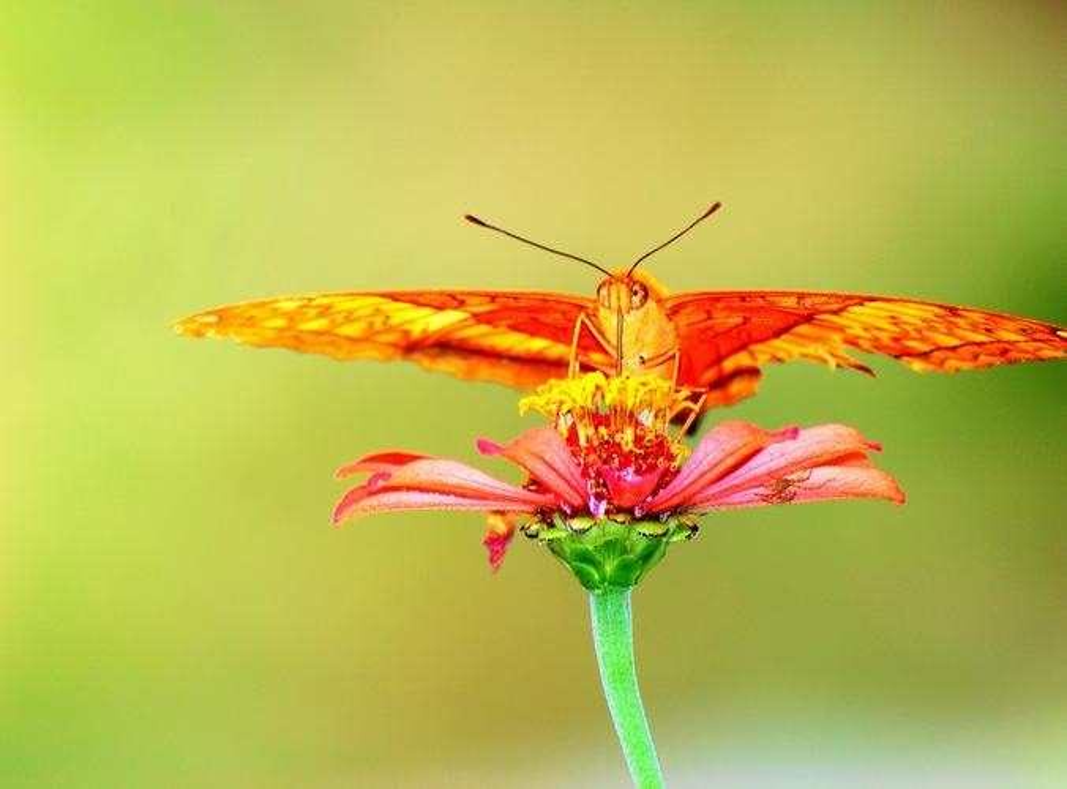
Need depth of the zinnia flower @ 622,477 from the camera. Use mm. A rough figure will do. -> 177mm
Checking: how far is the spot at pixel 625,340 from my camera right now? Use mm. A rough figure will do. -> 193mm
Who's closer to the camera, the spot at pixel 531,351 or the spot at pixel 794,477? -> The spot at pixel 794,477
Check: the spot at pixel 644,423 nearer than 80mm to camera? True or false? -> False
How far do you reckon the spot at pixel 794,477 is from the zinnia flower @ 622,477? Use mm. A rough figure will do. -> 16mm
